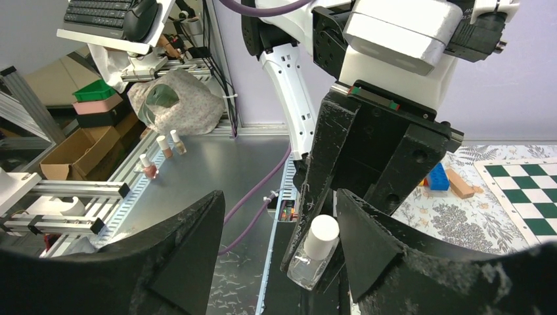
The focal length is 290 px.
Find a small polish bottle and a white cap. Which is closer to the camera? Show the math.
Small polish bottle: at (178, 144), depth: about 76.5 cm
White cap: at (320, 241), depth: about 15.1 cm
Comparison: 15.1 < 76.5
Closer: white cap
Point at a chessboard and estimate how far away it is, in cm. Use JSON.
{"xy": [521, 180], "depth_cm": 58.9}
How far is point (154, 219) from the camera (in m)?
0.62
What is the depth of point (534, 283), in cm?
3.6
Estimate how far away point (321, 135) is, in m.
0.17
